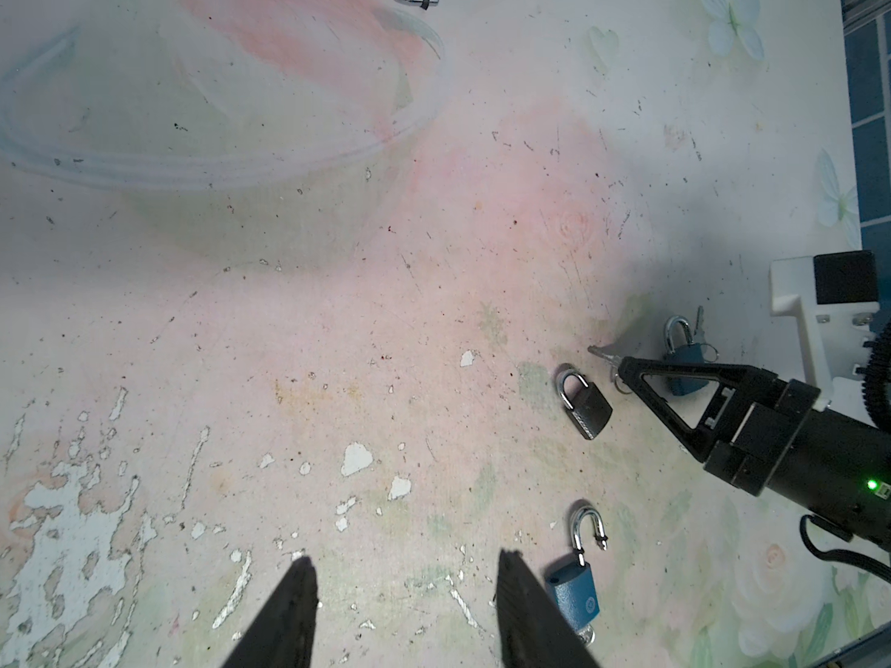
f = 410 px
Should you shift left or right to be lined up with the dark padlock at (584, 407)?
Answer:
Relative to my fingers, the dark padlock at (584, 407) is on my right.
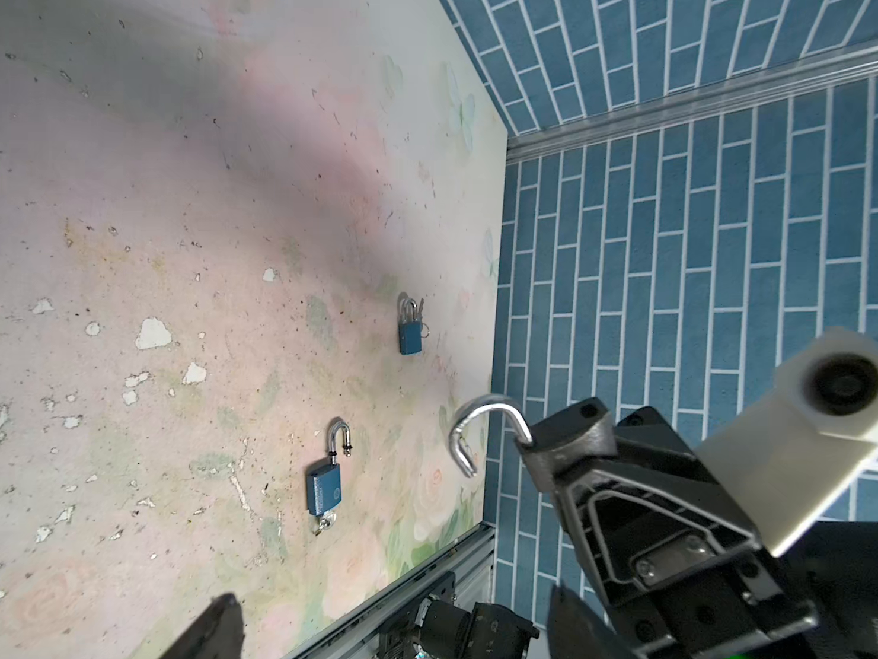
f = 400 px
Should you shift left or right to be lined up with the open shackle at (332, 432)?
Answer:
Relative to my fingers, the open shackle at (332, 432) is on my left.
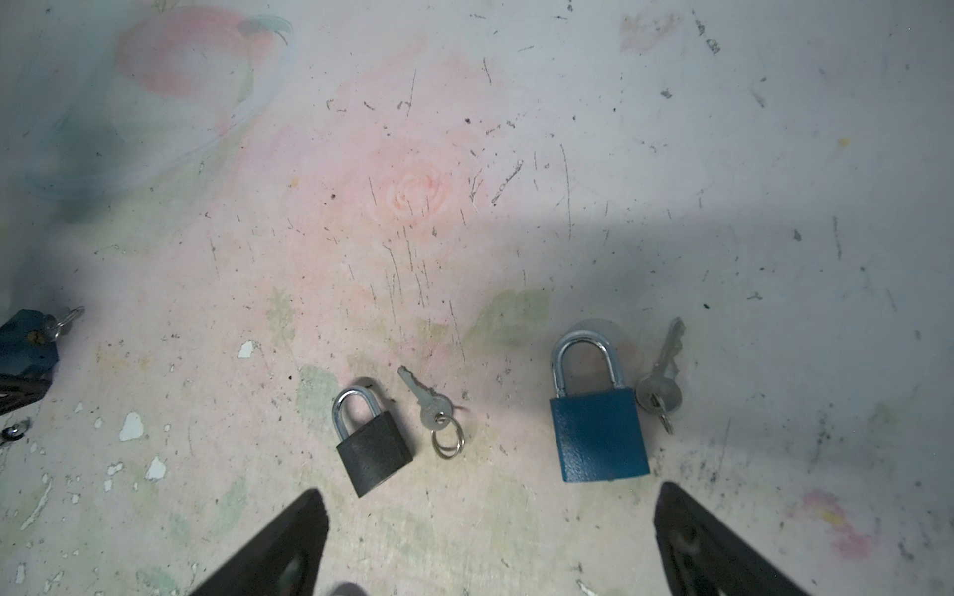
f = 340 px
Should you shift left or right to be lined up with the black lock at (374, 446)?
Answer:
Relative to my fingers, the black lock at (374, 446) is on my left.
